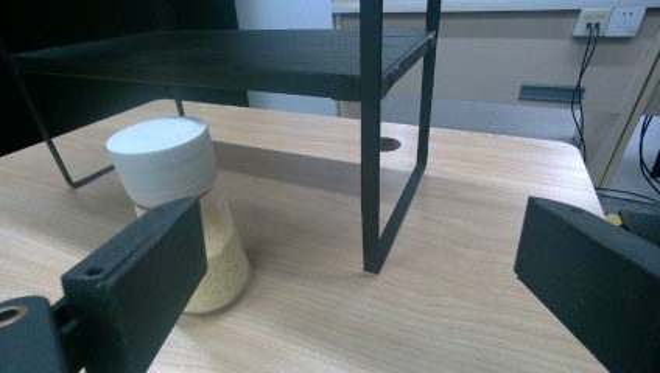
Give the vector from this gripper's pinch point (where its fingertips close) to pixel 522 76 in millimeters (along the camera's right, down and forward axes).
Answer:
(858, -499, 1400)

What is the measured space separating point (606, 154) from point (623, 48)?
461mm

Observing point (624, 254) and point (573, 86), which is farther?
point (573, 86)

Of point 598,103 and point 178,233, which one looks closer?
point 178,233

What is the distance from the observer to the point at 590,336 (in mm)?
71

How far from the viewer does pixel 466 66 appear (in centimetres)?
157.4

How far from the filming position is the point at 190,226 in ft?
0.27

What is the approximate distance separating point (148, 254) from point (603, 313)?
9.2 cm

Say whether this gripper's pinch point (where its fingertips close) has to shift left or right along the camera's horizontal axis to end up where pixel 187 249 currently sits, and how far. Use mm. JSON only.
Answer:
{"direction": "left", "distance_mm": 42}

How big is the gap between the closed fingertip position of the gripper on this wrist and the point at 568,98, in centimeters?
178.9

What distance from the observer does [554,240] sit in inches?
3.16

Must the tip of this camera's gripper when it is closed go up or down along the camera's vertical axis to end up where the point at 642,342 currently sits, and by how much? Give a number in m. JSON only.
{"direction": "down", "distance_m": 0.022}

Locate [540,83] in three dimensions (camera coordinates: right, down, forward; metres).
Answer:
(0.949, -0.464, 1.508)

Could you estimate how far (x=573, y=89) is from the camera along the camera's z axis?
4.832 ft

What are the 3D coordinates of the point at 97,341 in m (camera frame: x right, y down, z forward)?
(-0.040, 0.027, 0.058)

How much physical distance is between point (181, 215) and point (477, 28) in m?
1.72

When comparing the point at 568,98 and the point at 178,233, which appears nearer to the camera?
the point at 178,233

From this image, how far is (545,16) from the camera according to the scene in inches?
54.72

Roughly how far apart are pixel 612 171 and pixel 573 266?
1956 mm

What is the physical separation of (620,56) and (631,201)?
0.63 metres

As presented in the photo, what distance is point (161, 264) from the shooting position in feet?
0.23

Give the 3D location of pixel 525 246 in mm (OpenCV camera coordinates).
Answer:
(52, 16, 90)

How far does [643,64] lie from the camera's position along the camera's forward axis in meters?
1.34

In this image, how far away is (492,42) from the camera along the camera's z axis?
149.0cm

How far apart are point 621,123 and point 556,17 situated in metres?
0.55
